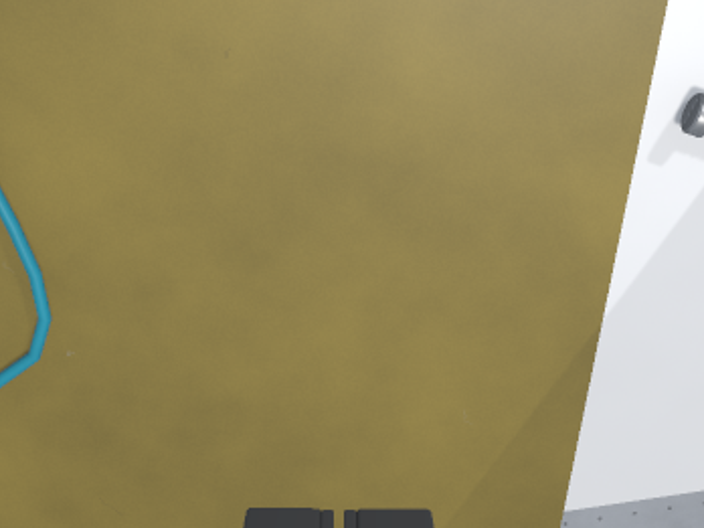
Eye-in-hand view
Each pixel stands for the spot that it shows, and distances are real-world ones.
How long would a straight line from pixel <39, 124> to pixel <177, 209> be? No need to be exact.
Answer: 5 cm or so.
How long would a straight line from pixel <549, 375> to pixel <57, 257> be? No need to be exact.
Answer: 16 cm or so.
How long would a straight line from pixel <427, 320> to pixel <474, 27> be? No need to be exact.
Answer: 9 cm or so.
Pixel <185, 294> is how far from the camera? No need to be exact.
Answer: 34 cm, roughly.
